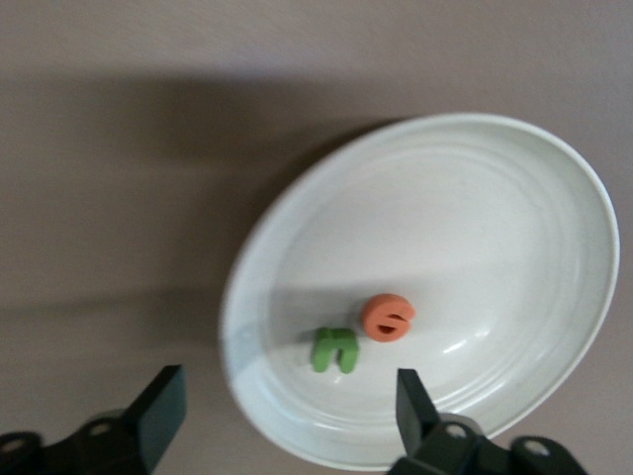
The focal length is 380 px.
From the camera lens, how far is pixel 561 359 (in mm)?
215

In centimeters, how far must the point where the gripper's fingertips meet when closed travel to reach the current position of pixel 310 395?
5.4

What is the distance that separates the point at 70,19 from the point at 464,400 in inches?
10.45

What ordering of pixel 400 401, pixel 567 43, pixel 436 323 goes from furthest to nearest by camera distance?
pixel 436 323 > pixel 567 43 > pixel 400 401

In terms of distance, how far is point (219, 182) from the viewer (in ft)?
0.542

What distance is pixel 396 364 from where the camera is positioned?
21.8 centimetres

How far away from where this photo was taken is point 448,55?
0.161 m

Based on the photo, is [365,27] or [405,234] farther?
[405,234]

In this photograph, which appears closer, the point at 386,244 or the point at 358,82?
the point at 358,82

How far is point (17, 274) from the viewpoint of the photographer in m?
0.167

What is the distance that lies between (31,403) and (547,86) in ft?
0.967

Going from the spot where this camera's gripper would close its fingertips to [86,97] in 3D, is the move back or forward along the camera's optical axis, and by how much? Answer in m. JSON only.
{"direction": "back", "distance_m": 0.019}

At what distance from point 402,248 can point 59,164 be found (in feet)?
0.504

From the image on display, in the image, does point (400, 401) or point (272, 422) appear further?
point (272, 422)

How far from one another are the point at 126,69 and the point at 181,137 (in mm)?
31

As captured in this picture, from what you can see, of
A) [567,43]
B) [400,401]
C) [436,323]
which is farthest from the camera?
[436,323]

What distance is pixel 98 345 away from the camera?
0.613 feet

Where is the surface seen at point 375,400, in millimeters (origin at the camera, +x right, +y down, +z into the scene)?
(33, 95, 224)

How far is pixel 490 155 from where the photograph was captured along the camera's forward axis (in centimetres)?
17.3

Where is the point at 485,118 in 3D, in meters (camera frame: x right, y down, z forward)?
(0.064, -0.047, 0.147)

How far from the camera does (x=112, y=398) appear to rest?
200 millimetres

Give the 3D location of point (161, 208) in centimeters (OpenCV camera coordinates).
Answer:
(-6.8, -1.3, 16.6)

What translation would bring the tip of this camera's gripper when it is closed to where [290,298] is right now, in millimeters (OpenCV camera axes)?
(-3, -31, 23)

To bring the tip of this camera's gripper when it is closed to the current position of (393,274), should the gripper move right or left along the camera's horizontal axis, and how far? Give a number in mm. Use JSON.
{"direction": "right", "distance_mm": 48}

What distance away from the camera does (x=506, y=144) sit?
0.544 feet

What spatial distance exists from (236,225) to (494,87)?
13.1 centimetres

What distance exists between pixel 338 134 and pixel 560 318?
0.528 feet
